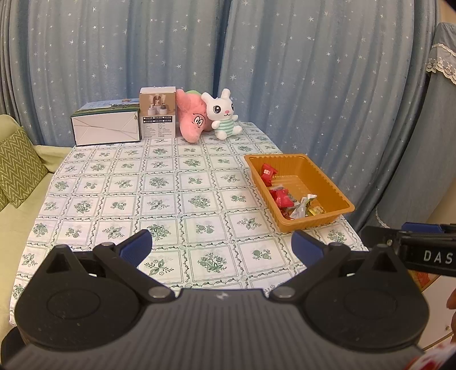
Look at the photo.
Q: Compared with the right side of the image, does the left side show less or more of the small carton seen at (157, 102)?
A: more
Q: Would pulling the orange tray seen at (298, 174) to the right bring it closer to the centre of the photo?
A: no
